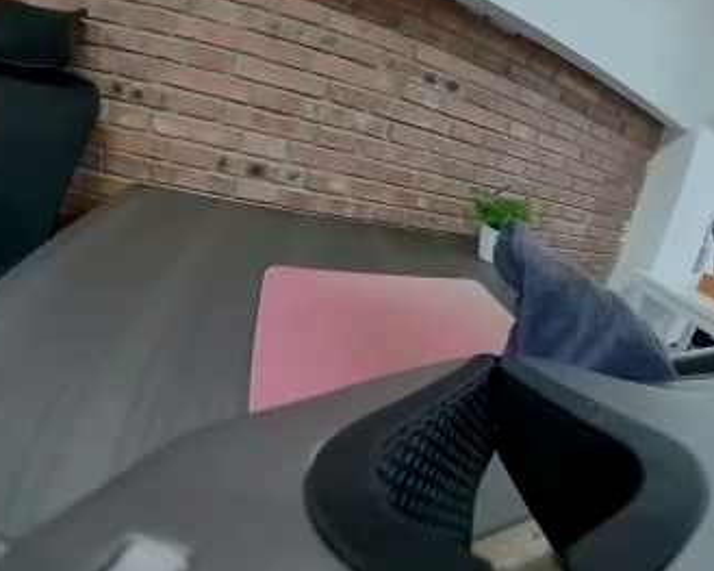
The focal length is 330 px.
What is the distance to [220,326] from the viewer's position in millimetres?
471

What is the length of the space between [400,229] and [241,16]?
0.707 metres

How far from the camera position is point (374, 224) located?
0.955m

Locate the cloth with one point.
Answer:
(567, 305)

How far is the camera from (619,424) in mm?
58

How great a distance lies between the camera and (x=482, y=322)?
0.578m

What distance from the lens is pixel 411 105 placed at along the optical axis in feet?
2.667

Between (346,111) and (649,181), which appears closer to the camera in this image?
(346,111)

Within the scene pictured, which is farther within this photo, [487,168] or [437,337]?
[487,168]

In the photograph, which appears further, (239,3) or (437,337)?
(239,3)

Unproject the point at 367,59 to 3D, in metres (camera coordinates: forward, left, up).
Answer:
(0.745, 0.012, 0.573)

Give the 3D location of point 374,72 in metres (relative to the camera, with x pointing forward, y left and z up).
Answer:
(0.763, -0.010, 0.547)

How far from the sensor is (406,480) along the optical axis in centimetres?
7.8

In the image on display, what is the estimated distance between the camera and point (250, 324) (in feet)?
1.601

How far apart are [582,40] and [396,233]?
0.810 meters

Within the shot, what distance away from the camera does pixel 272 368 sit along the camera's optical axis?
42.5 cm

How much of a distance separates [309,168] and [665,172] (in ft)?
4.774

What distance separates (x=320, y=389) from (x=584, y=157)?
46.25 inches
